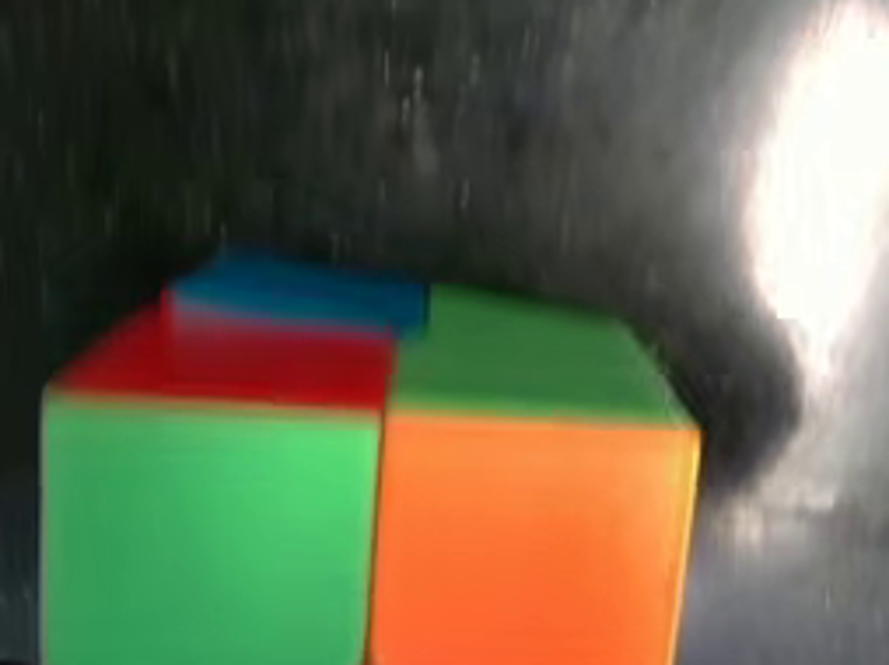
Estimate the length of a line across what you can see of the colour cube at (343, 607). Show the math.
Actual size ≈ 5.2 cm
Edge pixels: (43, 607), (680, 607)
Size in the image = 680 − 43 = 637 px
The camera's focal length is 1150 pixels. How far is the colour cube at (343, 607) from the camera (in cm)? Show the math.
Depth = focal length × actual size / size in the image = 1150 × 5.2 / 637 = 9.4 cm
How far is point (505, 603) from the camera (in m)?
0.097
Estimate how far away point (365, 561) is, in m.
0.093
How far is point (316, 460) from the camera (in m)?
0.091
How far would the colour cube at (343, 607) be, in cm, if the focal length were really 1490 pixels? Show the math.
Depth = focal length × actual size / size in the image = 1490 × 5.2 / 637 = 12.2 cm
